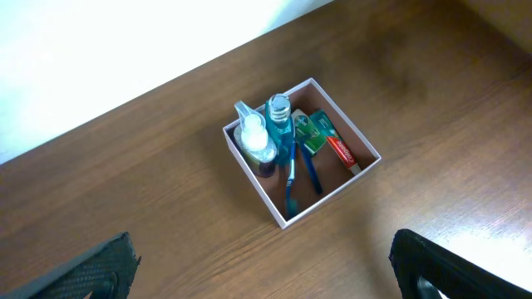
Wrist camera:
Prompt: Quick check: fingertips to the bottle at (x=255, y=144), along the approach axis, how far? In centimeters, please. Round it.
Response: The remaining forward travel before the fingers are even with the bottle at (x=255, y=144) is 30 cm.

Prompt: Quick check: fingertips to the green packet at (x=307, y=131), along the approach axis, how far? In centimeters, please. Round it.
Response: The remaining forward travel before the fingers are even with the green packet at (x=307, y=131) is 42 cm.

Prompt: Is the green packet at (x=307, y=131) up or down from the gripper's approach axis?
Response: In gripper coordinates, pointing straight at the green packet at (x=307, y=131) requires the gripper to move down.

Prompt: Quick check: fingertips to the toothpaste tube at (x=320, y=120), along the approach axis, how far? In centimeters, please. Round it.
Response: The remaining forward travel before the fingers are even with the toothpaste tube at (x=320, y=120) is 42 cm.

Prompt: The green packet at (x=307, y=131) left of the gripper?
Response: No

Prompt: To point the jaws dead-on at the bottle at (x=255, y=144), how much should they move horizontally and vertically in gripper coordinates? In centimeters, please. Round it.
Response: The in-plane displacement from the gripper axis to the bottle at (x=255, y=144) amounts to 2 cm to the left and 10 cm down.

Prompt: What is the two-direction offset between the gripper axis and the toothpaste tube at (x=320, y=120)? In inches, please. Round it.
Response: The alignment correction needed for the toothpaste tube at (x=320, y=120) in gripper coordinates is 4 in to the right and 4 in down.

